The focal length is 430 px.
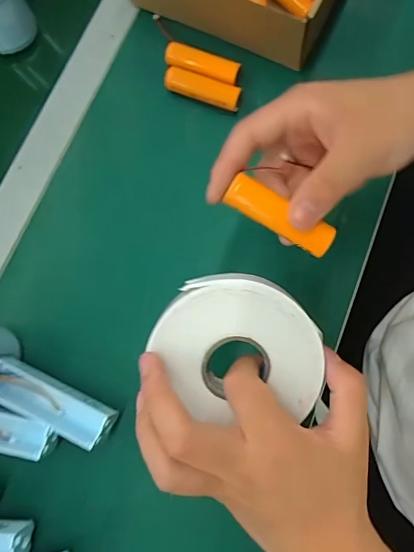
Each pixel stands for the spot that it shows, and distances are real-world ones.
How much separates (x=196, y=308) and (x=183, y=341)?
0.072 ft

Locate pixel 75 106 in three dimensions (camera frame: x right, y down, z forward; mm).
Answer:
(-129, -171, 438)

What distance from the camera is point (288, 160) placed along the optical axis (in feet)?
0.929

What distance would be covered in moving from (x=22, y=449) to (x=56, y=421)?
1.26 inches

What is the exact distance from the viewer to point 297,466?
248mm

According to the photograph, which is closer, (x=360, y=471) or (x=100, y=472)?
(x=360, y=471)

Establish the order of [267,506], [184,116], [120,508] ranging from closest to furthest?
[267,506] < [120,508] < [184,116]

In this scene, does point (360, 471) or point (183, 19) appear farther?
point (183, 19)

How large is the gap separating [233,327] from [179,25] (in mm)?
331

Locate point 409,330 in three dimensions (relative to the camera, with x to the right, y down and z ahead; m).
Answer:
(0.202, 0.054, 0.408)

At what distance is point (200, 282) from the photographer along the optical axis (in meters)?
0.265

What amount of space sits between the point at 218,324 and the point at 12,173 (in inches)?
10.95

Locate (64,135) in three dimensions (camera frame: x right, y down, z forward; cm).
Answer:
(-13.9, -14.2, 43.9)

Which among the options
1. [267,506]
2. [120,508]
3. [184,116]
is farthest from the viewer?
[184,116]

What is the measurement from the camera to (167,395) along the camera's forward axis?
0.257 metres

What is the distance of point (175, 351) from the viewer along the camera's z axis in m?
0.271

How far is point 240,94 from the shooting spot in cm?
39.1

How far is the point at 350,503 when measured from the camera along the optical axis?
256mm

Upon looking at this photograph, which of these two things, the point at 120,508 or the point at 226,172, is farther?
the point at 120,508

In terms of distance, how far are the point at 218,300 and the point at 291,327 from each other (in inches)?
1.93

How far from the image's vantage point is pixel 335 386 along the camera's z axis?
26.8 centimetres

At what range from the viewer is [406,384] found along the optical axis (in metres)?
0.396

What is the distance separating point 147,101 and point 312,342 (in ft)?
0.933
